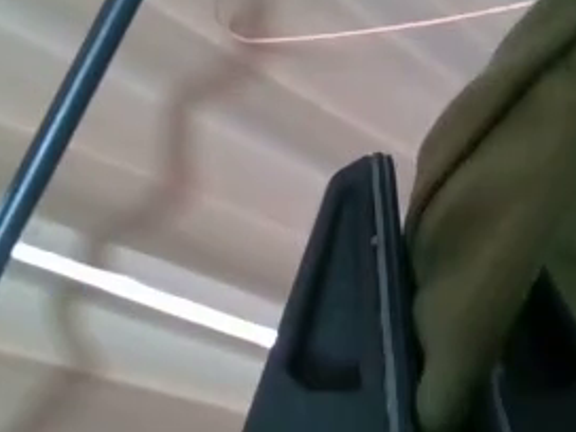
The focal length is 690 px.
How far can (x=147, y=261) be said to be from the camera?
0.76 metres

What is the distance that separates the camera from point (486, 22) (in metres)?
0.92

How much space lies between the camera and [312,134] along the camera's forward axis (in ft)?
2.75

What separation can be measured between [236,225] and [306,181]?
0.327 ft

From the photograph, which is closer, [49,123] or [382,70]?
[49,123]

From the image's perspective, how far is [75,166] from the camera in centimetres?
71.4

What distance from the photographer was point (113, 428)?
31.92 inches

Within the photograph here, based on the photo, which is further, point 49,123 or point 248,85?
point 248,85

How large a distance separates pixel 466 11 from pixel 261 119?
33.0cm

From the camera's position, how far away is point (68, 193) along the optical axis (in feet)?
2.32

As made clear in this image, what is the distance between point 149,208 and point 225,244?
10.4 centimetres

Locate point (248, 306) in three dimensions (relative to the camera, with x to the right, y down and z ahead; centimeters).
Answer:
(-4.2, 10.5, 83.0)

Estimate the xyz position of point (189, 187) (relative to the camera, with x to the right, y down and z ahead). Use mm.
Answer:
(-105, -33, 791)

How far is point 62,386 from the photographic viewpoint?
0.78m

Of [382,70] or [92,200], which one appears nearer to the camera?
[92,200]

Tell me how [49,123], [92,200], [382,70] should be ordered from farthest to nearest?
1. [382,70]
2. [92,200]
3. [49,123]

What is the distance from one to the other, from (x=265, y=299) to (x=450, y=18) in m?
0.43

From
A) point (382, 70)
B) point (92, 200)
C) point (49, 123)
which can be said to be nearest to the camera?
point (49, 123)

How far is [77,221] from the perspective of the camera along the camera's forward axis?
71.3 centimetres

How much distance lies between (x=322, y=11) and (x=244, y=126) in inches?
6.38

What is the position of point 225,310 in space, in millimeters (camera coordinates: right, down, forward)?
(-68, 108, 820)

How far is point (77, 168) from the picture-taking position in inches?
28.15

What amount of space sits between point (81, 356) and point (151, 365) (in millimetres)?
78
